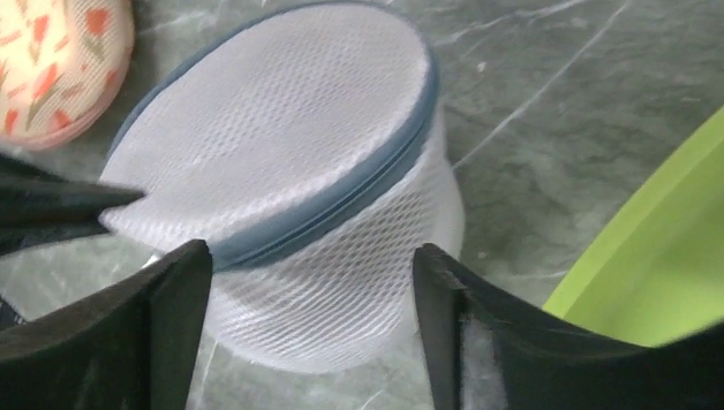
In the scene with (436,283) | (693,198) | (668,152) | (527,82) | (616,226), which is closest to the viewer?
(436,283)

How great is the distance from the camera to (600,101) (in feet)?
0.885

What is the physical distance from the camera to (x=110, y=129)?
1.301ft

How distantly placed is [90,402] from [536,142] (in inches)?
10.09

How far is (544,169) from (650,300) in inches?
3.22

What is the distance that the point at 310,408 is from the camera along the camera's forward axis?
327 mm

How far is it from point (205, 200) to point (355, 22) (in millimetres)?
87

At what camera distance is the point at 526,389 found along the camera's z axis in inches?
2.59

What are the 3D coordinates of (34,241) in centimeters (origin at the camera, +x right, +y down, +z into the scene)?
(-11.1, 1.2, 16.2)

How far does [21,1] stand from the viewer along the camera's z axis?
0.387 meters

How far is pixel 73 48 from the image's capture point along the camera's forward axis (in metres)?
0.356

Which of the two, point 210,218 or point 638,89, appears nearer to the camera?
point 210,218

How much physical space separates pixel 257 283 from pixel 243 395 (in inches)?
7.81

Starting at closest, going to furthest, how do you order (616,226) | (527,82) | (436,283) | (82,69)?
(436,283)
(616,226)
(527,82)
(82,69)

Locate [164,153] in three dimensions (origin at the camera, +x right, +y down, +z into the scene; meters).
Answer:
(-0.081, -0.021, 0.200)

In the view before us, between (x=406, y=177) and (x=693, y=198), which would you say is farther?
(x=693, y=198)

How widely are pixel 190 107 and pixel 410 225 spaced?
4.12 inches

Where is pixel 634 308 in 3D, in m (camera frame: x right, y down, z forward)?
(0.134, 0.051, 0.256)

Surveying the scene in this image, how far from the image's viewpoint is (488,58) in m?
0.290

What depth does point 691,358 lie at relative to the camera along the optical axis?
4.1cm

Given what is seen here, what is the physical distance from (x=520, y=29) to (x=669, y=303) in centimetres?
16.2

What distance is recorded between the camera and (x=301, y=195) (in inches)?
6.25

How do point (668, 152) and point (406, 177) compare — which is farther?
point (668, 152)
